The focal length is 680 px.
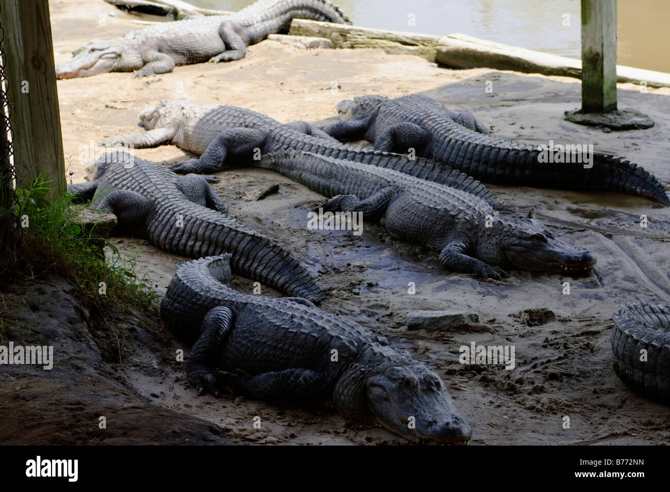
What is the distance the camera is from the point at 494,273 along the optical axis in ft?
16.3

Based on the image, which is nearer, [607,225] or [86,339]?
[86,339]

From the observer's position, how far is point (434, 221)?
5.45 metres

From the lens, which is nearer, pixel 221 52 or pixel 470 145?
pixel 470 145

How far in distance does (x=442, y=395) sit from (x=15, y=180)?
263 cm

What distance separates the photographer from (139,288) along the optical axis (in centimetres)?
436

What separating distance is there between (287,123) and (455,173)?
100 inches

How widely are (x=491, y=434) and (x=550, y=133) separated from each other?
18.1 feet

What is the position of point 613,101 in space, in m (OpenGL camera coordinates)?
(3.29, 1.70, -8.05)

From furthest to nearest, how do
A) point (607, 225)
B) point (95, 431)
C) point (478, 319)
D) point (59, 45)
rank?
point (59, 45), point (607, 225), point (478, 319), point (95, 431)

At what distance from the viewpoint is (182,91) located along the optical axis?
1025cm

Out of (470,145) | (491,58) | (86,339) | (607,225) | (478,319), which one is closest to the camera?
(86,339)

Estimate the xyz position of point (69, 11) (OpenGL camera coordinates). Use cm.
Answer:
(-616, 542, -1581)

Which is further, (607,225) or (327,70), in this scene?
(327,70)

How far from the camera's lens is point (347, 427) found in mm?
3162

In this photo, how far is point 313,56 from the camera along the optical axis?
12086mm

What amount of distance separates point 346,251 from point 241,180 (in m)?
2.04

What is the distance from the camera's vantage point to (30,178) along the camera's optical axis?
4043 millimetres

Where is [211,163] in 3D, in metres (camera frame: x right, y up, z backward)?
(-1.31, 0.87, -7.24)

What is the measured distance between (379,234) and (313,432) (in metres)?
2.90

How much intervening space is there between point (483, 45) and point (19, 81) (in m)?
8.64

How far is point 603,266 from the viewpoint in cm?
496
